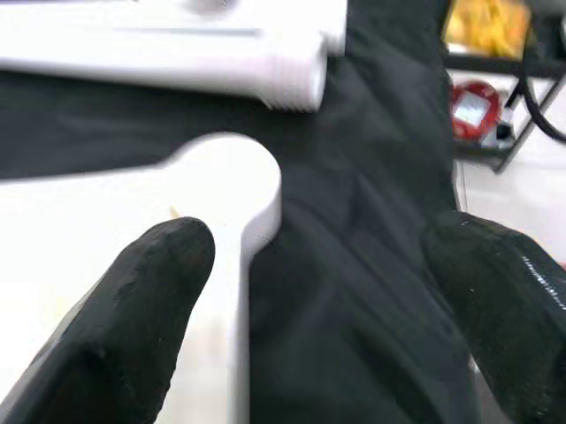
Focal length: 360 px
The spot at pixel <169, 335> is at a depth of 3 inches.
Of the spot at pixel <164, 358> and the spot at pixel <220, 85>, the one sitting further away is the spot at pixel <220, 85>.
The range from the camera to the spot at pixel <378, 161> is 9 inches.
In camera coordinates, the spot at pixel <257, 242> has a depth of 7 inches.
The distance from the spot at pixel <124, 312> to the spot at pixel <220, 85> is 8 inches.
